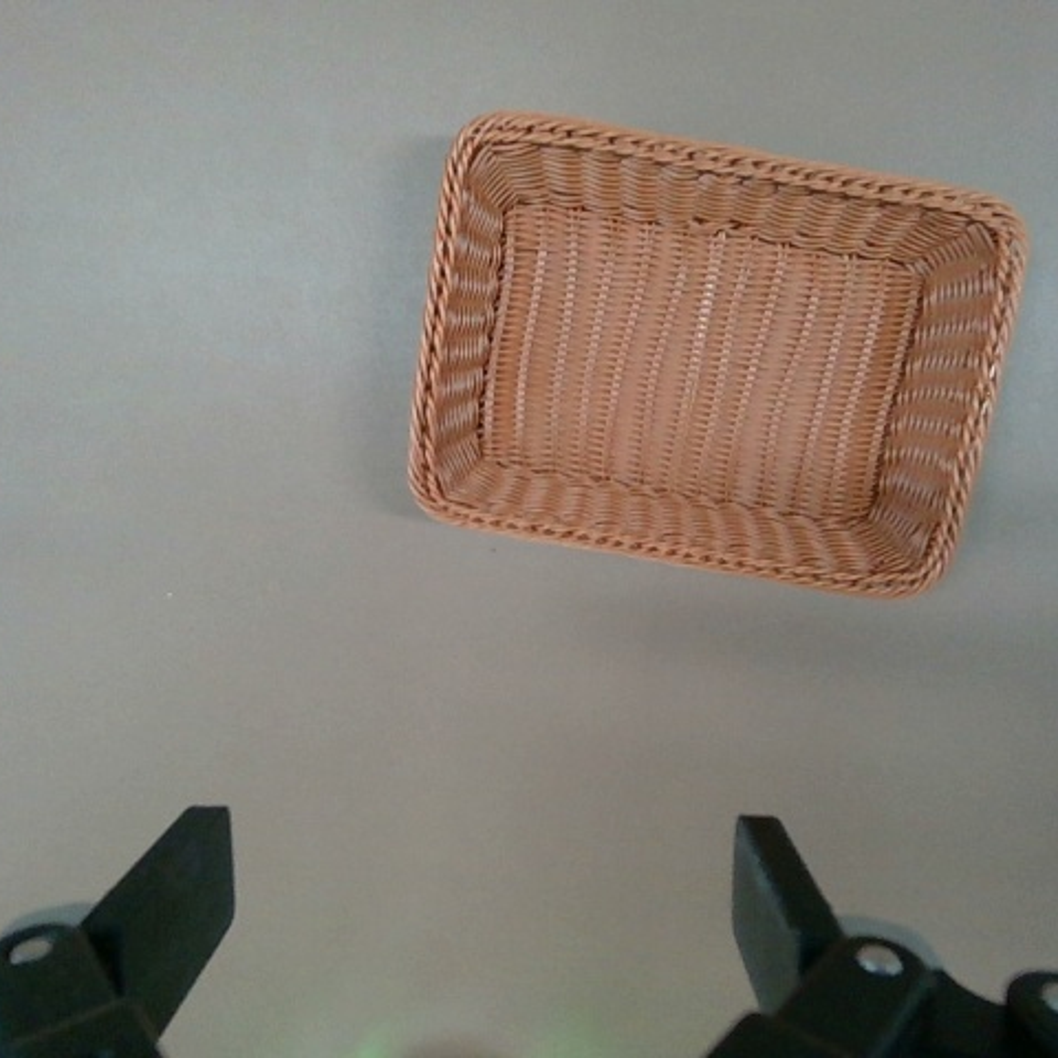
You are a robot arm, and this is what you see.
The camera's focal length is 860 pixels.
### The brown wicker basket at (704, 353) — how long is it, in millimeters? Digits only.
343

